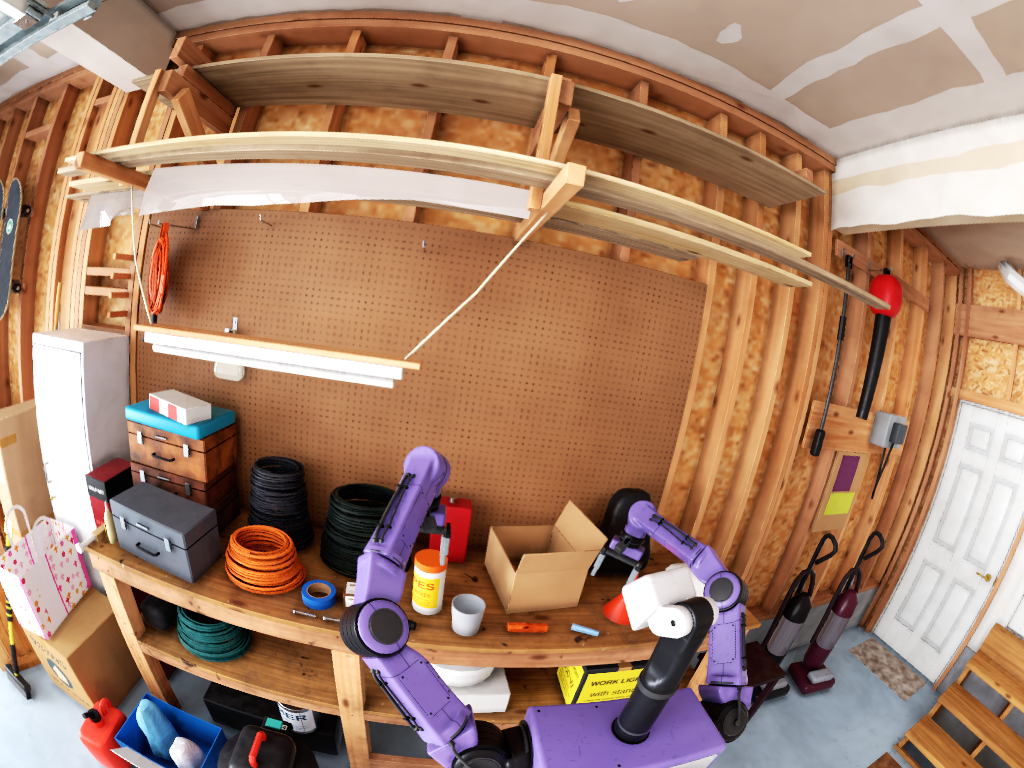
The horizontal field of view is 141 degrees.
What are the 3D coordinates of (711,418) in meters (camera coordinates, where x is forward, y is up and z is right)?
(1.747, -0.158, 0.914)

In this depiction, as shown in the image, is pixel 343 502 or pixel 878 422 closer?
pixel 343 502

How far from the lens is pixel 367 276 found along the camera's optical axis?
1353 mm

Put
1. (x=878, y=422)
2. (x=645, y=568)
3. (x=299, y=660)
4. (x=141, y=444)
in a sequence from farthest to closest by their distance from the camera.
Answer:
(x=878, y=422)
(x=645, y=568)
(x=299, y=660)
(x=141, y=444)

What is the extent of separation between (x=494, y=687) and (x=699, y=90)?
247.4cm

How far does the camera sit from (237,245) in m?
1.257

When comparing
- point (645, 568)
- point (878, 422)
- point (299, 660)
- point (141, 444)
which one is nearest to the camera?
point (141, 444)

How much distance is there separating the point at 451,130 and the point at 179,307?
129.2cm

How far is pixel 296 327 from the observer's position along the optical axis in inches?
53.06

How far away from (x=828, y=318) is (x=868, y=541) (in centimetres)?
138.0

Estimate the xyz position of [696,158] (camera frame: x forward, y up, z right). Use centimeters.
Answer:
(127.1, 83.2, 68.1)

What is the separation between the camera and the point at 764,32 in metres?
0.868

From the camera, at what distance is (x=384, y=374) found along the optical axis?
3.011 ft

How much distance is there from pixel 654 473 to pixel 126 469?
86.39 inches

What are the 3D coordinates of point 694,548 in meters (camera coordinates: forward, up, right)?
(0.860, -0.387, 0.430)

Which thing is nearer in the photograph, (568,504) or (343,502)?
(343,502)

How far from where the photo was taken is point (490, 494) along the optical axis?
155.3 centimetres

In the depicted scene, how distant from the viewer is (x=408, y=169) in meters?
1.414

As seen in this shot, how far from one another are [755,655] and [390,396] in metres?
2.202

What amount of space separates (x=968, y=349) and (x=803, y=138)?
2.262 metres

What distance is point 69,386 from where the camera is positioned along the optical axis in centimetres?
95.8

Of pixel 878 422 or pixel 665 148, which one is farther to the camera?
pixel 878 422

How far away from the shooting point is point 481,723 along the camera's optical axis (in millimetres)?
539
